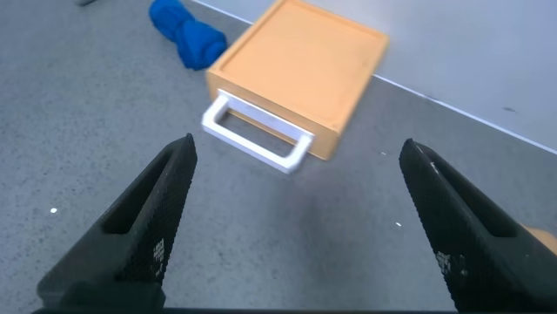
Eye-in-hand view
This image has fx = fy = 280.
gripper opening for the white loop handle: 0.061m
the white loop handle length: 0.146m
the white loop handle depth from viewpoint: 0.400m
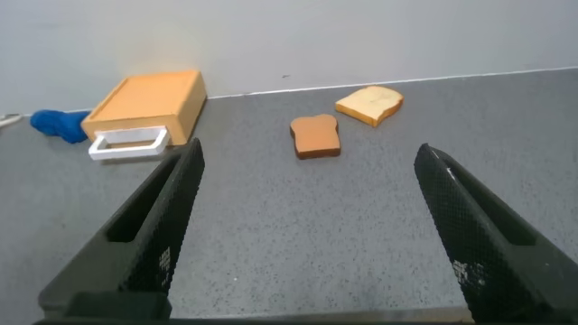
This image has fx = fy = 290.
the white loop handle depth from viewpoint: 0.589m
